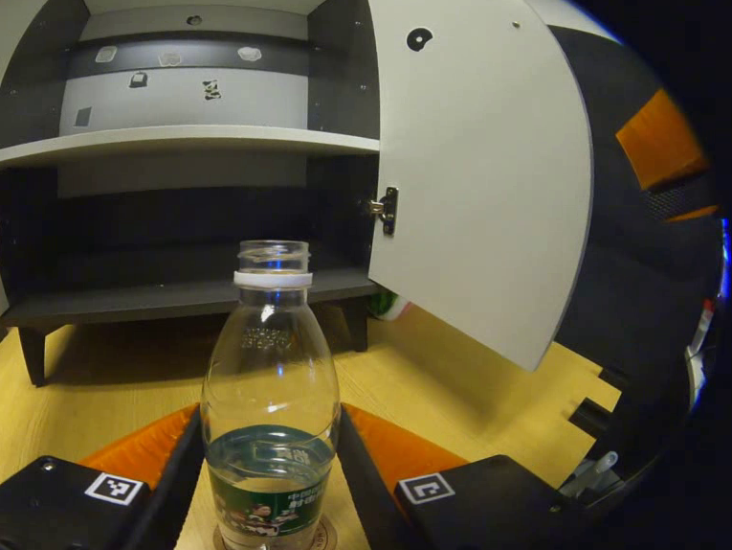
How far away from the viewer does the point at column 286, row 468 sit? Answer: ~9.3 cm
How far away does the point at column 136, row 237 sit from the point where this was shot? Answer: ~41.0 cm
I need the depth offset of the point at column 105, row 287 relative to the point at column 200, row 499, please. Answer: ~8.5 cm
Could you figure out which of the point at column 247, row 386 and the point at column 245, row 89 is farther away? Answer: the point at column 245, row 89
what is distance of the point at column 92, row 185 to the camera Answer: ~33.1 cm
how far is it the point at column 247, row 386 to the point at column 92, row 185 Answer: ~50.7 cm
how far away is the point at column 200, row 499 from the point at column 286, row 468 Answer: ~19.1 cm
